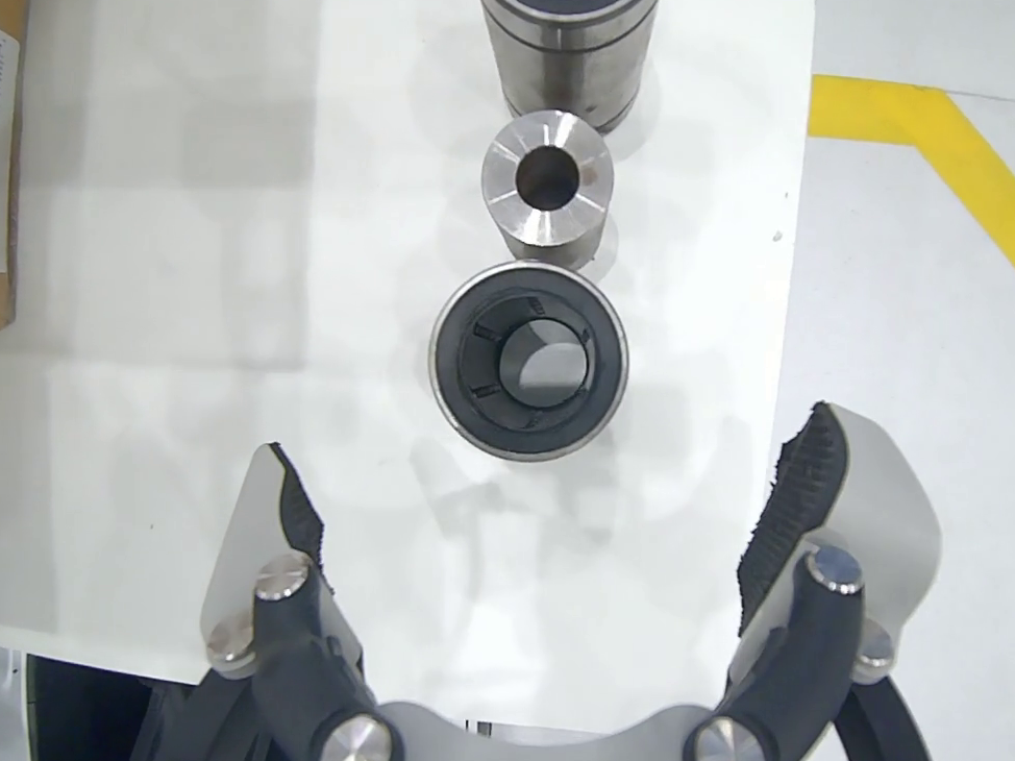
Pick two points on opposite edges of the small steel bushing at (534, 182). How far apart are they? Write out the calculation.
Actual size ≈ 3.7 cm
Endpoints: (483, 172), (609, 198)
Size in the image = √((609 - 483)² + (198 - 172)²) = 129 px
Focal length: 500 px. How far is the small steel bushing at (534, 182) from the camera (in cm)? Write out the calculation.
Depth = focal length × actual size / size in the image = 500 × 3.7 / 129 = 14.3 cm
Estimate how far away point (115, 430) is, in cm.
20.4
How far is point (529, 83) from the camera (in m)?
0.149
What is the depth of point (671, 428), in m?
0.193
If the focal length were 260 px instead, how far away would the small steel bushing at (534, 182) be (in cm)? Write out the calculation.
Depth = focal length × actual size / size in the image = 260 × 3.7 / 129 = 7.5 cm
